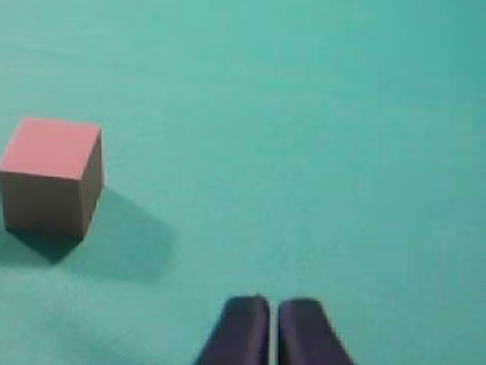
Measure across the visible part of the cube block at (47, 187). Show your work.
True span ≈ 4.3 cm
Opposite edges: (37, 235), (62, 119)
Span in the image = √((62 - 37)² + (235 - 119)²) = 119 px
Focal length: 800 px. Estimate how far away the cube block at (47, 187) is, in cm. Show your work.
Distance from the camera = focal length × true span / span in the image = 800 × 4.3 / 119 = 28.9 cm
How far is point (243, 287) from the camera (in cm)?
28.1
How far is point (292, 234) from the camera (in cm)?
30.1
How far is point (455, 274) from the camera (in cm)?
29.1
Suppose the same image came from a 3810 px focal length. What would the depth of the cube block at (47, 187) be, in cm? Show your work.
Distance from the camera = focal length × true span / span in the image = 3810 × 4.3 / 119 = 137.7 cm
